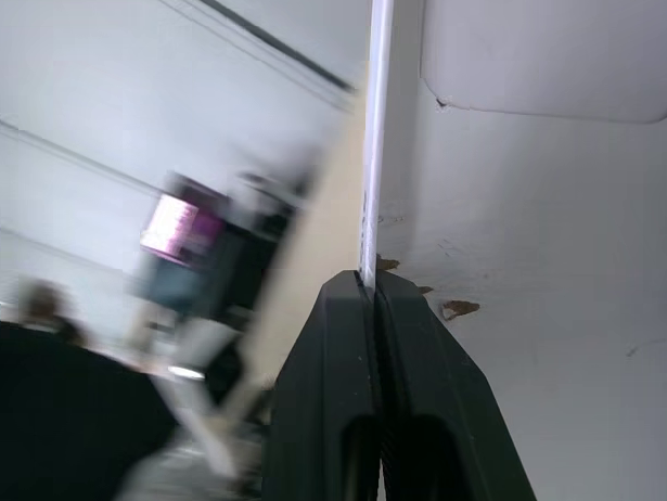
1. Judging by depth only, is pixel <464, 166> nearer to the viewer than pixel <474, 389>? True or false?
False
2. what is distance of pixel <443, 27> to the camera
Approx. 10.9 centimetres
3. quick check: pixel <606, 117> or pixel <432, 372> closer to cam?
Pixel <432, 372>
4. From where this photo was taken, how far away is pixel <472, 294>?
Approx. 11.1 centimetres
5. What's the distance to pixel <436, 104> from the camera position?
Approx. 11.0 centimetres
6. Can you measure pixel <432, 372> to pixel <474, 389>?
Approx. 0.7 centimetres
